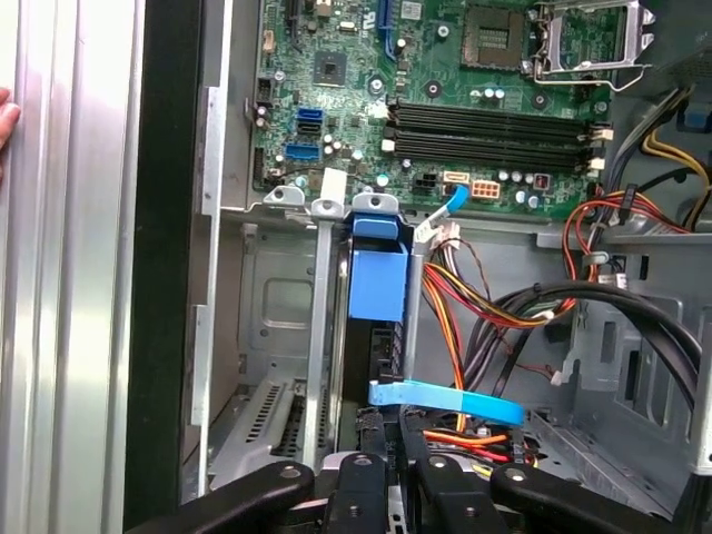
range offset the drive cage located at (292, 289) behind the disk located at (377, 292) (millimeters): 155
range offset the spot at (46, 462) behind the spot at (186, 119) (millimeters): 180
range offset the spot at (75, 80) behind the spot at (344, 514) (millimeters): 225
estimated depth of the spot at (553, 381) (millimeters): 328
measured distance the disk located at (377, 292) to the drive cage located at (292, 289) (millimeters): 165
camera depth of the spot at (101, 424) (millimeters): 328
